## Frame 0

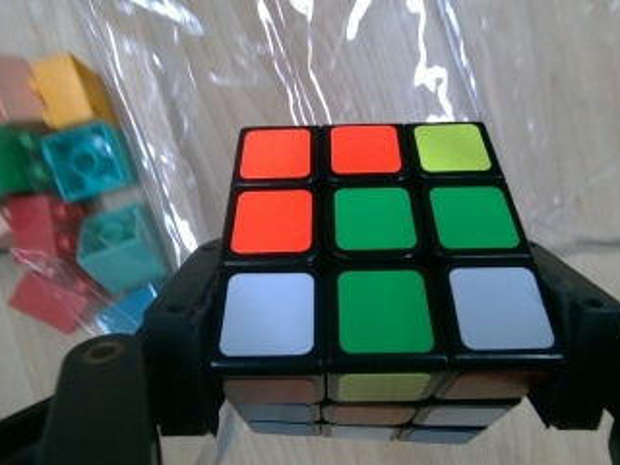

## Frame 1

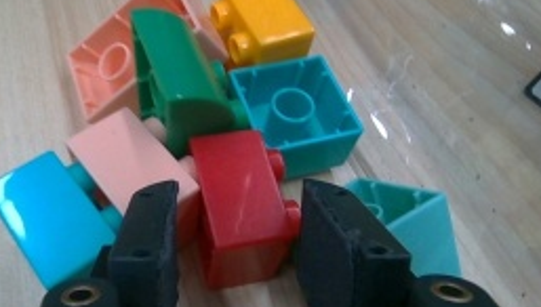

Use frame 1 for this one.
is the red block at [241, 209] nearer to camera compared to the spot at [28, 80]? Yes.
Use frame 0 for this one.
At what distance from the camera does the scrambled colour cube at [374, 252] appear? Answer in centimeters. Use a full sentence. The scrambled colour cube at [374, 252] appears at a camera distance of 7.9 cm.
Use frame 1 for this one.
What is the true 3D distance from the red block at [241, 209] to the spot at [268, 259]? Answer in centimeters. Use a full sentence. The spot at [268, 259] lies at a distance from the red block at [241, 209] of about 1.5 cm.
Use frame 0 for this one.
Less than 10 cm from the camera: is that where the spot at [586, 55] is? No.
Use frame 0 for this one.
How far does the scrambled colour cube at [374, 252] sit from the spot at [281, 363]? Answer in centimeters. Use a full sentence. The distance from the spot at [281, 363] to the scrambled colour cube at [374, 252] is 2.6 cm.
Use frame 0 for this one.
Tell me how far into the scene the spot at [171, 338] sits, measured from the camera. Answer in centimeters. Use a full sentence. In camera coordinates, the spot at [171, 338] has a depth of 6.8 cm.
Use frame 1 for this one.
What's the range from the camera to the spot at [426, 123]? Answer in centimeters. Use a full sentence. The picture puts the spot at [426, 123] at a depth of 17.5 cm.
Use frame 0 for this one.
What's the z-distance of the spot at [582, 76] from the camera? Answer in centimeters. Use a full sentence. The picture puts the spot at [582, 76] at a depth of 24.4 cm.
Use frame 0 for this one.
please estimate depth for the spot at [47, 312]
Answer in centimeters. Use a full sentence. The z-distance from the camera to the spot at [47, 312] is 20.4 cm.
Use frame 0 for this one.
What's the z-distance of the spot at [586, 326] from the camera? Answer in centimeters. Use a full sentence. From where the picture was taken, the spot at [586, 326] is about 6.4 cm away.
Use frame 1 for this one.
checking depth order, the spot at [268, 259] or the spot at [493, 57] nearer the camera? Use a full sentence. Between the spot at [268, 259] and the spot at [493, 57], the one that comes first in depth is the spot at [268, 259].
